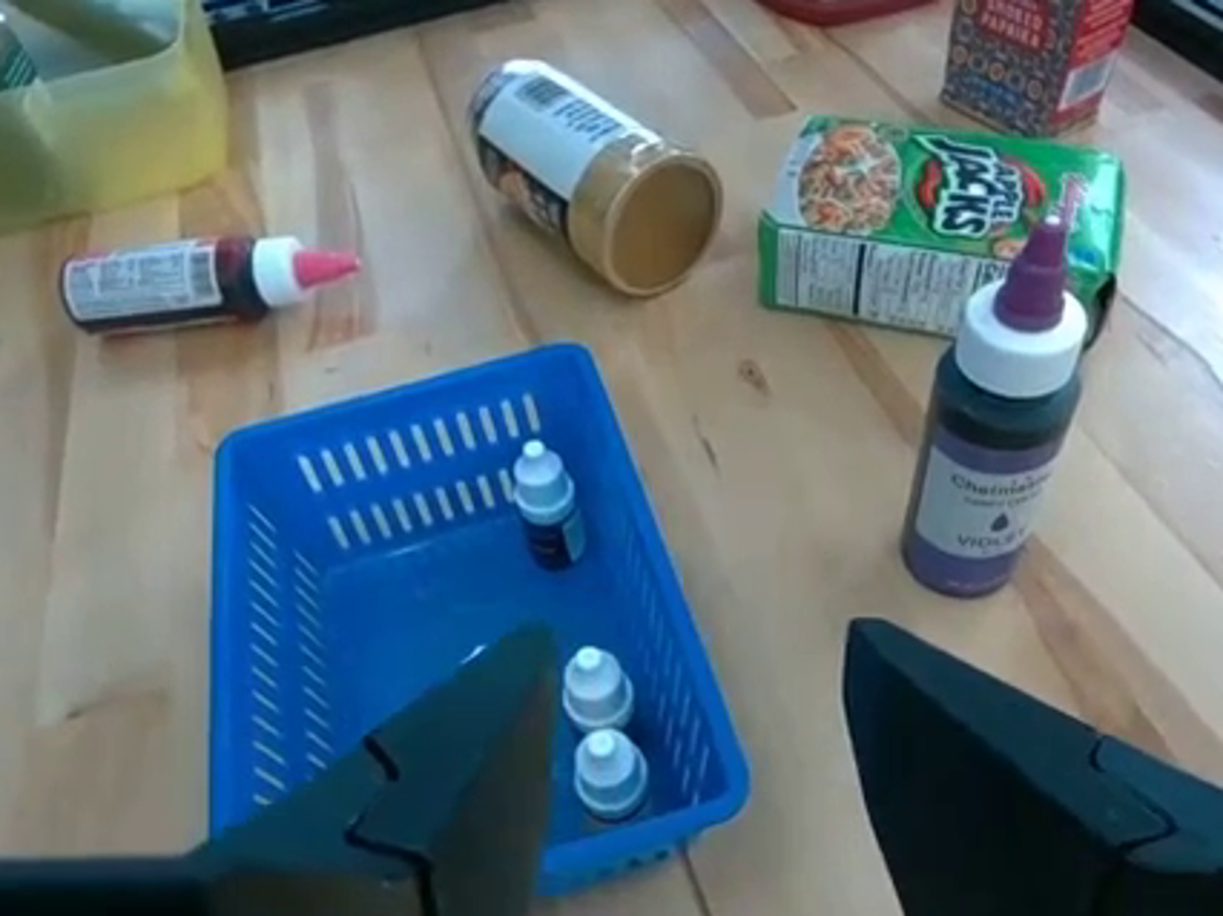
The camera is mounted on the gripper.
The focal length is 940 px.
Question: Should the camera pan left to bring the purple bottle near [1003, 389] to the centre of the shot?
Answer: no

Question: Suppose two grippers wait at opposite side edges of the image. Which one, right or left, has the longer reach to the purple bottle near [1003, 389]?
Answer: left

